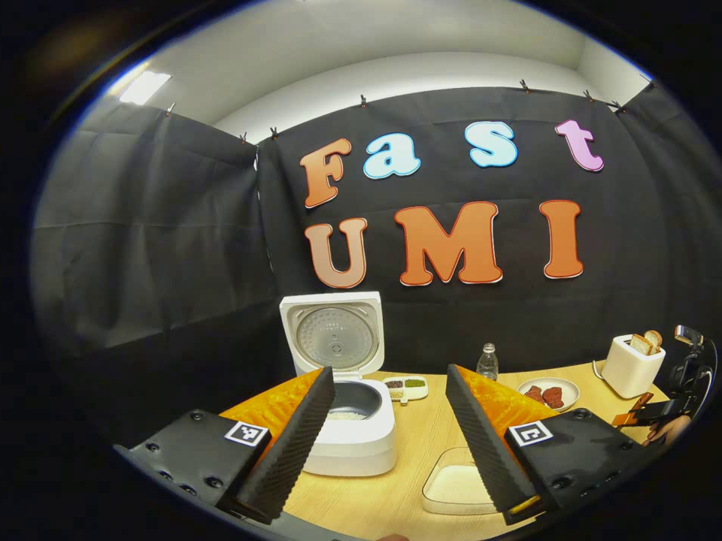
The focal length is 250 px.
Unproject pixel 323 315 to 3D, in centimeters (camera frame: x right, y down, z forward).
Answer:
(-9.2, 12.3, 56.2)

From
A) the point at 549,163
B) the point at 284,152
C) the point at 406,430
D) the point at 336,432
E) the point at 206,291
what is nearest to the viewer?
the point at 336,432

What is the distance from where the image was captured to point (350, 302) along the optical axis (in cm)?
53.8

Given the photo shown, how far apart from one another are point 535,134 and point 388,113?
629mm

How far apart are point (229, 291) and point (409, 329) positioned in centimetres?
76.9

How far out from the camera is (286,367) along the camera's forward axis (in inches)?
45.13

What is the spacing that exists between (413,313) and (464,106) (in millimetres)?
991

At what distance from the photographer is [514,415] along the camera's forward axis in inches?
2.75

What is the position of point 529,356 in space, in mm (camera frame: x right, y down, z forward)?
(601, 359, 664)

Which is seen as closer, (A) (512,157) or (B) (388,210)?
(A) (512,157)

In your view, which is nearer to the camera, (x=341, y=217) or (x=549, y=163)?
(x=549, y=163)

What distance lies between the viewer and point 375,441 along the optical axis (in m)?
0.308

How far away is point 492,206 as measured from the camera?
2.261 ft

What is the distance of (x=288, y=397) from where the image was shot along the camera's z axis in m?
0.104

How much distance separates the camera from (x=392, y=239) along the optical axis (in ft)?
2.944

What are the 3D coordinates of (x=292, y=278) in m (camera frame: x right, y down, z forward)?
(-0.351, 0.045, 1.203)

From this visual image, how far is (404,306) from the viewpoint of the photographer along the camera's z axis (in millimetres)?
900

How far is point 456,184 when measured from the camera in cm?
75.2

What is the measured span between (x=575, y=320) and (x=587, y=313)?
0.185 feet

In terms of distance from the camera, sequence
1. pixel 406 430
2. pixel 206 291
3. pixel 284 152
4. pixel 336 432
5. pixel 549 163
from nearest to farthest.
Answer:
1. pixel 336 432
2. pixel 406 430
3. pixel 549 163
4. pixel 206 291
5. pixel 284 152

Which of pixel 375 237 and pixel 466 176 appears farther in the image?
pixel 375 237

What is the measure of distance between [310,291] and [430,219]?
0.712 m

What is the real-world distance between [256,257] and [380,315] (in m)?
0.823
